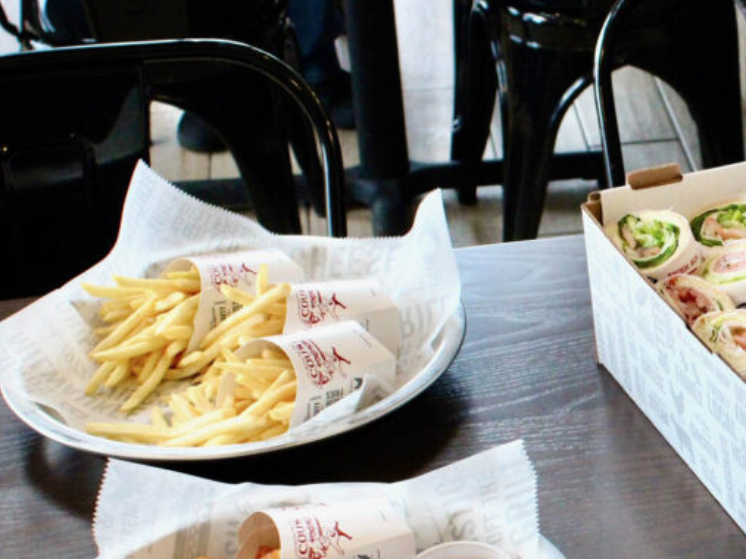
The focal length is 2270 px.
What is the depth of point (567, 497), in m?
1.363
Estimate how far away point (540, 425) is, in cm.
144.4
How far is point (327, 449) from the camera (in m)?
1.436
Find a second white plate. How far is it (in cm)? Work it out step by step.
Pixel: (268, 444)
Opposite edges: (28, 427), (453, 359)
Apparent size = sqrt((453 - 28)^2 + (427 - 359)^2) = 430 px
Real size ≈ 27.2 cm
Depth = focal length * real size / apparent size = 2270 * 27.2 / 430 = 143.6 cm
